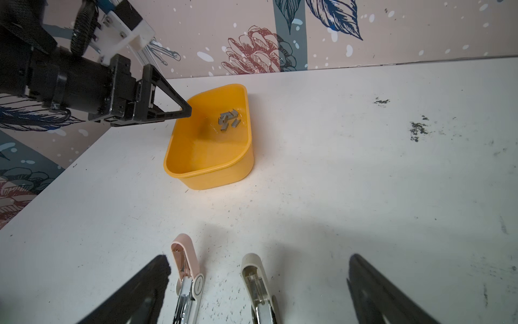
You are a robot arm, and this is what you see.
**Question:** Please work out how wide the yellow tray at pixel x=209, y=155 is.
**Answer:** ~16.9 cm

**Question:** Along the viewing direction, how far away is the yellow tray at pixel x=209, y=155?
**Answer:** ~40.0 cm

